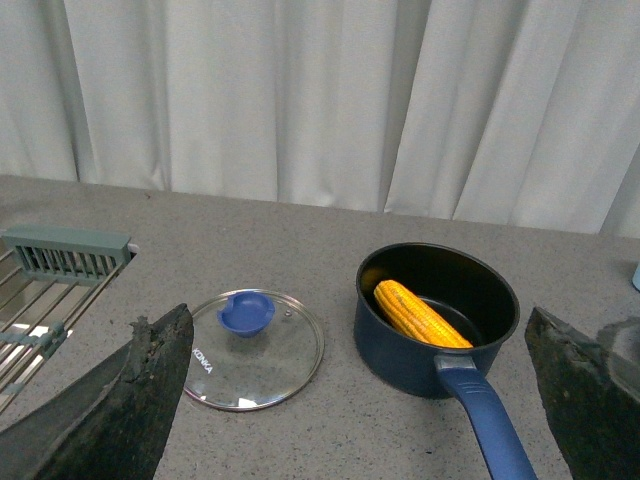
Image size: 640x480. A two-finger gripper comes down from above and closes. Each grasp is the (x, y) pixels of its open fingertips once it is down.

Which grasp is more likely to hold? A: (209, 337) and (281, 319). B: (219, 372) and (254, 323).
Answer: A

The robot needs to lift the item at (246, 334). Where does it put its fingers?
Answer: [[209, 336], [284, 329]]

